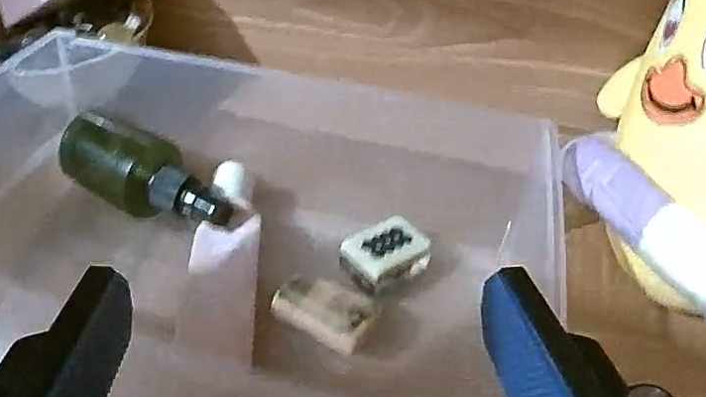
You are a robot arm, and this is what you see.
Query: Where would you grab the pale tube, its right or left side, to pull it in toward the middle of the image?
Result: right
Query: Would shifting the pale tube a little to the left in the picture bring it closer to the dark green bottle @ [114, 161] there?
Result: yes
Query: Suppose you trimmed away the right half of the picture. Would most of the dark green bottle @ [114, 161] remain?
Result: yes
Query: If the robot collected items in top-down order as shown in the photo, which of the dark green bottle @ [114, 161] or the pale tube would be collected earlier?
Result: the dark green bottle
